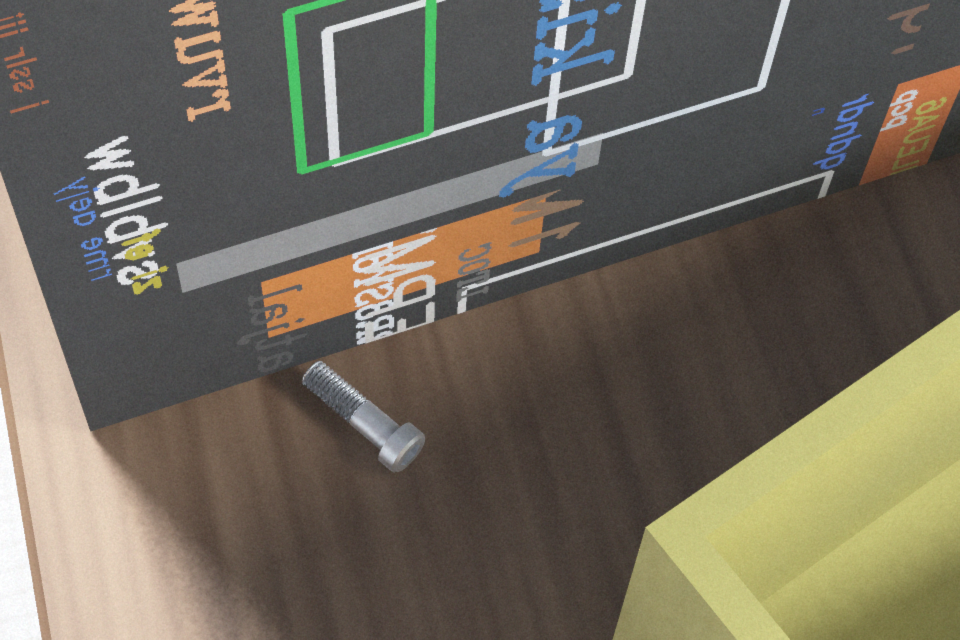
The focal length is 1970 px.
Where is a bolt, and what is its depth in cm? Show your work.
Position in the image: (366, 417)
Opposite edges: (316, 362), (413, 459)
Span in pixels = √((413 - 316)² + (459 - 362)²) = 137 px
True span ≈ 2.6 cm
Distance = focal length · true span / span in pixels = 1970 · 2.6 / 137 = 37.4 cm
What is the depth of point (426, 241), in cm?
35.9
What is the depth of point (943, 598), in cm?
36.3
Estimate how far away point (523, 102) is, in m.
0.330
